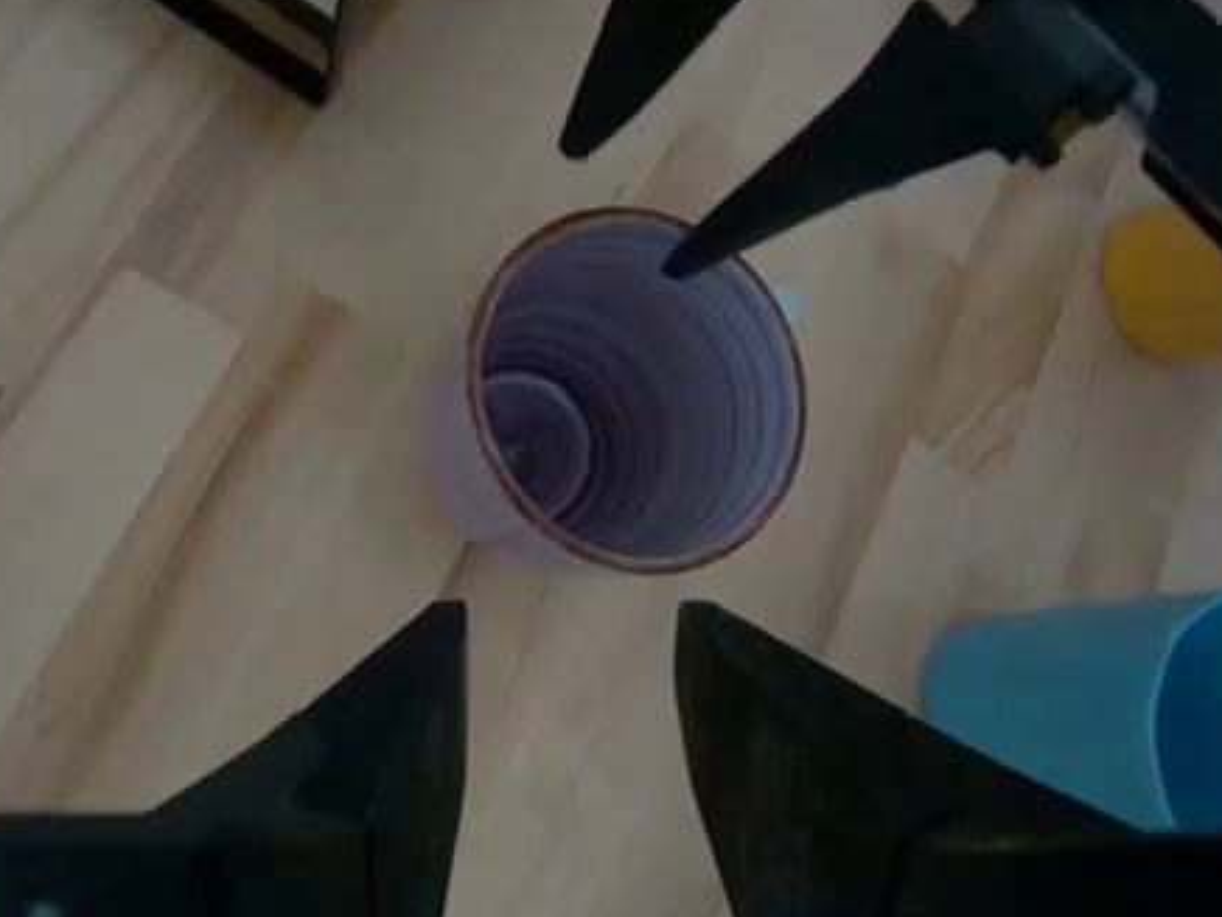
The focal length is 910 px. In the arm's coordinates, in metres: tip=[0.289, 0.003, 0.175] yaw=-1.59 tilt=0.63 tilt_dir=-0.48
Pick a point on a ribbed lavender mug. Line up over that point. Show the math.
Ribbed lavender mug: pixel (620, 385)
Going straight down, the gripper lands at: (359, 672)
Offset right in the image ≈ 0.068 m
Offset up in the image ≈ 0.084 m
Image right, in the arm's axes = (cos(yaw), sin(yaw)) = (cos(-1.59), sin(-1.59)) = (-0.019, -1.000)
Image up, in the arm's axes = (-sin(yaw), cos(yaw)) = (1.000, -0.019)
Move = offset right × image right + offset up × image up = 0.068 × (-0.019, -1.000) + 0.084 × (1.000, -0.019) = (0.083, -0.070) m
Target = tip + move = (0.289, 0.003) + (0.083, -0.070) = (0.372, -0.067) m
Distance to move = √(0.083² + (-0.070)²) = 0.109 m
Lined up before moving (within 0.02 m)? 0.109 ≥ 0.02, so no
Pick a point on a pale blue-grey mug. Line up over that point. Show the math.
Pale blue-grey mug: pixel (1080, 708)
Going straight down, the gripper lands at: (359, 672)
Offset right in the image ≈ 0.205 m
Offset up in the image ≈ -0.011 m
Image right, in the arm's axes = (cos(yaw), sin(yaw)) = (cos(-1.59), sin(-1.59)) = (-0.019, -1.000)
Image up, in the arm's axes = (-sin(yaw), cos(yaw)) = (1.000, -0.019)
Move = offset right × image right + offset up × image up = 0.205 × (-0.019, -1.000) + (-0.011) × (1.000, -0.019) = (-0.015, -0.205) m
Target = tip + move = (0.289, 0.003) + (-0.015, -0.205) = (0.274, -0.202) m
Distance to move = √((-0.015)² + (-0.205)²) = 0.206 m
Lined up before moving (within 0.02 m)? 0.206 ≥ 0.02, so no
